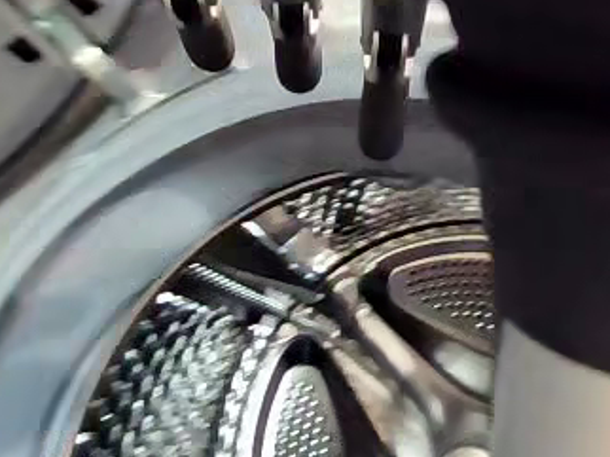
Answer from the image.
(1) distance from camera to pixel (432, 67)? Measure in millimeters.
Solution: About 64mm
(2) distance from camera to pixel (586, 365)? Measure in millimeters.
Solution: About 64mm
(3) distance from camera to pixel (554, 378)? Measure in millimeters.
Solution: About 67mm
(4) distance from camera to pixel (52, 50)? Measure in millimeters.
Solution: About 193mm
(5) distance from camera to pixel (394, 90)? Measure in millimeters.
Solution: About 157mm
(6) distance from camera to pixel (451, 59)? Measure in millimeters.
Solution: About 61mm
